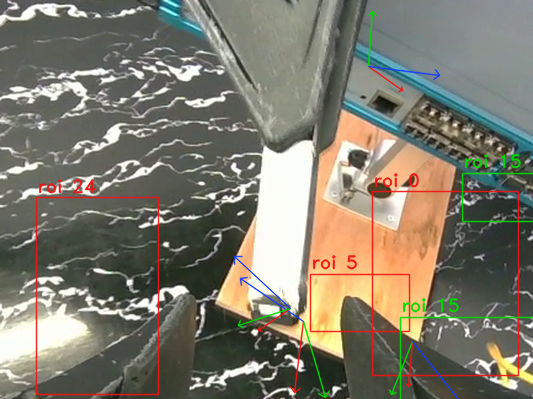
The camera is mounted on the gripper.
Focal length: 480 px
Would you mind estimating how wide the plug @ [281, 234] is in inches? 0.6 inches
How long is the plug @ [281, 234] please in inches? 1.7 inches
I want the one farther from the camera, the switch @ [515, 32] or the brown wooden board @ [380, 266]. The brown wooden board
